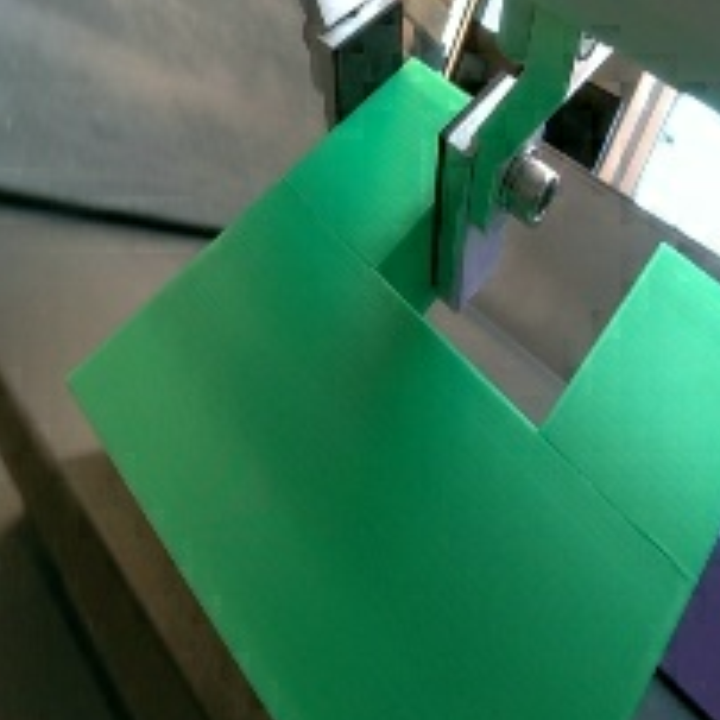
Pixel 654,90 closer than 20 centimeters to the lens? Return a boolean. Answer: false
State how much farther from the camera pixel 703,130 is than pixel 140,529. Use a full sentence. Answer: The depth of pixel 703,130 exceeds that of pixel 140,529 by 199 centimeters.
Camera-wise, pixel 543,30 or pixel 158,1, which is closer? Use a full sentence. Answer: When pixel 543,30 and pixel 158,1 are compared by distance to the camera, the closer is pixel 543,30.
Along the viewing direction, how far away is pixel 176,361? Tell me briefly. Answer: Along the camera's viewing axis, pixel 176,361 is 11 centimeters out.
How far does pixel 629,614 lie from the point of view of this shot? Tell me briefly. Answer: In camera coordinates, pixel 629,614 has a depth of 8 centimeters.
